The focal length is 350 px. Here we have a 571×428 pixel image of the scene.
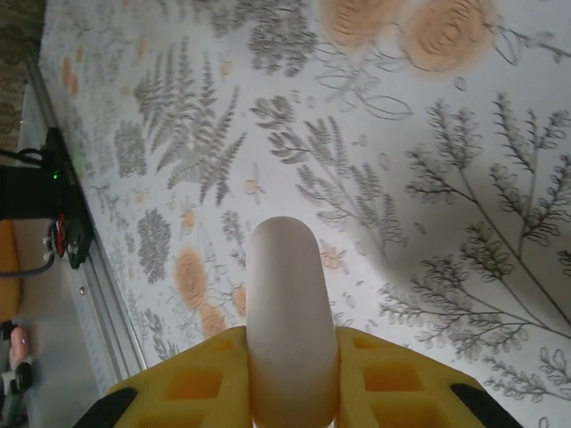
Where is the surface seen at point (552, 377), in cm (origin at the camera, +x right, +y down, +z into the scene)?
(7.8, 4.8, 10.1)

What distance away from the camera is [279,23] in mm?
173

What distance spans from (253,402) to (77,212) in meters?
0.399

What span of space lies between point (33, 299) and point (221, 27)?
0.631m

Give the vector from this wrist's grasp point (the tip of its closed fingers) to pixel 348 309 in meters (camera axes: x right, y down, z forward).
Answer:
(0.025, 0.006, 0.057)

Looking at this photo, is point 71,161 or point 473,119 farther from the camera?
point 71,161

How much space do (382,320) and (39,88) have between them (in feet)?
2.037

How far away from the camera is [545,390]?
0.102 meters

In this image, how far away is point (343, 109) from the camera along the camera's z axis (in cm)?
14.9

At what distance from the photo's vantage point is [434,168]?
123mm

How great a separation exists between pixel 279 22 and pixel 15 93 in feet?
2.114

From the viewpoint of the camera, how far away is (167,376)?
0.070 meters

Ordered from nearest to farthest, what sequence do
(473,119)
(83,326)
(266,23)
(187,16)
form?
(473,119) < (266,23) < (187,16) < (83,326)

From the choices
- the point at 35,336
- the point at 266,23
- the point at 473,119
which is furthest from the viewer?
the point at 35,336

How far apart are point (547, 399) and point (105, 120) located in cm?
38.2

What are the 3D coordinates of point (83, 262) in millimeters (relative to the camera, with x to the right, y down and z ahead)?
(-240, 57, 405)

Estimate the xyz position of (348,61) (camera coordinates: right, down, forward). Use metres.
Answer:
(0.025, -0.064, 0.146)

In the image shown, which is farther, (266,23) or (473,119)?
(266,23)

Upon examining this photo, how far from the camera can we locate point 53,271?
1.639 feet

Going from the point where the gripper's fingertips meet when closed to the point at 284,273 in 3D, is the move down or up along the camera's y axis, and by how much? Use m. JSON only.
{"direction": "up", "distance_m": 0.021}

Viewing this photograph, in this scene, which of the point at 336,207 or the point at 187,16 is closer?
the point at 336,207

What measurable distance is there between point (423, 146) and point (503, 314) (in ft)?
0.202

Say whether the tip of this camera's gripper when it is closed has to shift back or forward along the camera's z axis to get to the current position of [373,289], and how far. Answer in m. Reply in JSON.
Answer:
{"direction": "forward", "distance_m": 0.048}

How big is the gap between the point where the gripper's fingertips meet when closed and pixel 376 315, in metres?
0.059

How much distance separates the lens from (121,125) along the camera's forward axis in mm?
314

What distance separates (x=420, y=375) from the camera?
0.069 meters

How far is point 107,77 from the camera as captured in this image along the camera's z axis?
0.337 meters
